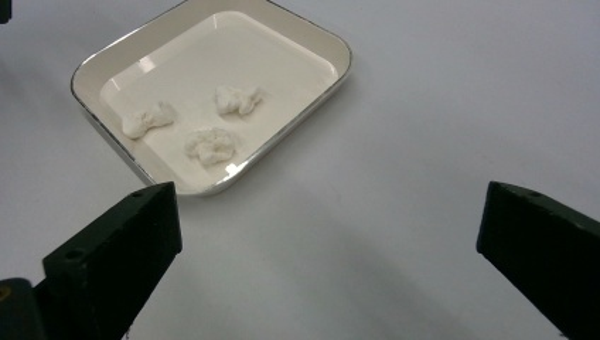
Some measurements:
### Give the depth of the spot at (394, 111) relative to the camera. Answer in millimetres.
About 196 millimetres

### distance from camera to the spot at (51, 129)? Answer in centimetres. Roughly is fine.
About 20 centimetres

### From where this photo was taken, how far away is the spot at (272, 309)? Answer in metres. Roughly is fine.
About 0.14 metres

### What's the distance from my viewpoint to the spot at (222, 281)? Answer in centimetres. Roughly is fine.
About 15 centimetres

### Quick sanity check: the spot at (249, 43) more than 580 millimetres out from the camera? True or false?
False

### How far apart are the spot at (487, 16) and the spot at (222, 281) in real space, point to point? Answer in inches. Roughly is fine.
About 11 inches

